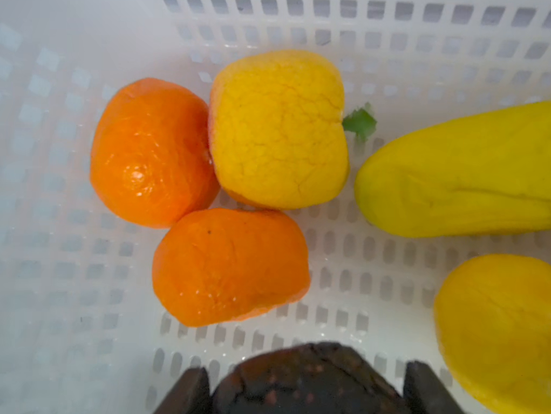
Input: Suppose a bug flipped the camera feed horizontally. Would the blocky yellow fruit at x=278, y=128 then show up to the left or right of the small yellow fruit at x=519, y=339?
Output: Right
Input: Is a leftward sweep from the image centre the one that risks meeting the long yellow fruit at x=514, y=168?
Output: No
Input: Measuring each object's horizontal distance from the right edge of the image, which is closer, the small yellow fruit at x=519, y=339 or the blocky yellow fruit at x=278, y=128?
Output: The small yellow fruit
Input: Would turning the camera right swing it toward or away from the long yellow fruit at x=514, y=168?
Output: Toward
